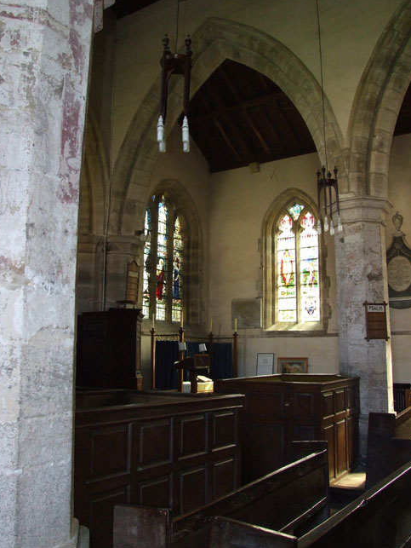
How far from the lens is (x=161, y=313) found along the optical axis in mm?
11784

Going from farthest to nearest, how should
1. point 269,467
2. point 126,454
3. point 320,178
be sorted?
point 320,178, point 269,467, point 126,454

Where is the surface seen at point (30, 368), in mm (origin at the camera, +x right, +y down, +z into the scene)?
(-645, 347, 2058)

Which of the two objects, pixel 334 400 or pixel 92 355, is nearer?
pixel 334 400

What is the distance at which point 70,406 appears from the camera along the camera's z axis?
2189 mm

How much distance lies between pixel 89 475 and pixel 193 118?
10.0 meters

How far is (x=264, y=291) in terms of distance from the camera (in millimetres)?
12010

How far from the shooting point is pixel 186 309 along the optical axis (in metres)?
12.4

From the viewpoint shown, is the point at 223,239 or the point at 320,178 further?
the point at 223,239

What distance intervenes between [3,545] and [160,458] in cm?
184

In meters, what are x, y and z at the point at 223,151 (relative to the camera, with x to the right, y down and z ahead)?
(0.41, -2.83, 12.74)

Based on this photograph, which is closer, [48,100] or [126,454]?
[48,100]

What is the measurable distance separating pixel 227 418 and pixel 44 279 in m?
2.71

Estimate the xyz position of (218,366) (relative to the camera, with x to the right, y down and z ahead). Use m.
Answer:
(0.27, 1.98, 11.88)

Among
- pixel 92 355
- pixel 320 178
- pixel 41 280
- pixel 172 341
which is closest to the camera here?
pixel 41 280

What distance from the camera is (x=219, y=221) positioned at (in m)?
12.9

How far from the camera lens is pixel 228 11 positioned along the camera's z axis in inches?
343

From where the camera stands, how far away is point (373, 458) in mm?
4141

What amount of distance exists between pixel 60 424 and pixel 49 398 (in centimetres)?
12

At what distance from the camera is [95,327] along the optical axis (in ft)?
28.1

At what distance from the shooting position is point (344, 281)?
7034 millimetres

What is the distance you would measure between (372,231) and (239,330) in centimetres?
559

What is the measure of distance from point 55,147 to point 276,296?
10098 millimetres
